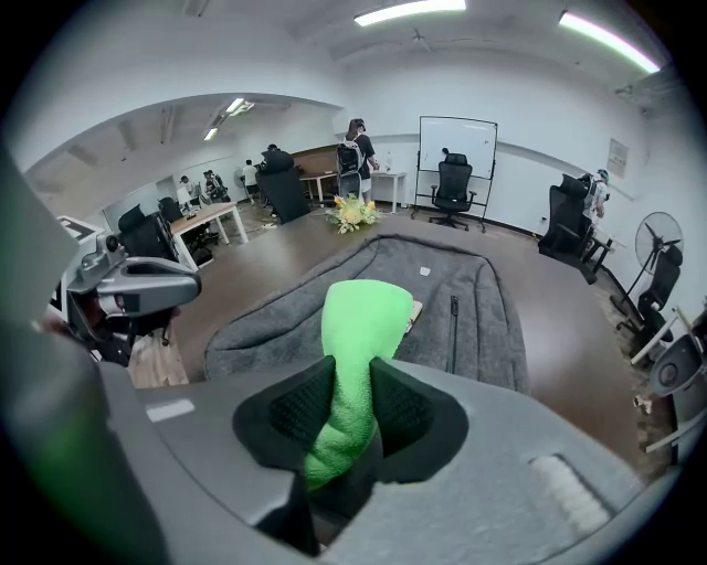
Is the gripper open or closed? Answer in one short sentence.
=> The gripper is closed on a piece of green fabric.
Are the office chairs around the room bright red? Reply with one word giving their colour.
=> Black
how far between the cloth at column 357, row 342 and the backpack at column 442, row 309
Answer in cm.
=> It's about 17.5 centimeters.
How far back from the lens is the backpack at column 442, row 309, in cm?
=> About 22.2 centimeters.
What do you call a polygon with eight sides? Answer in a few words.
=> An octagon
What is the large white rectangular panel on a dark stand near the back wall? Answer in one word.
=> Whiteboard
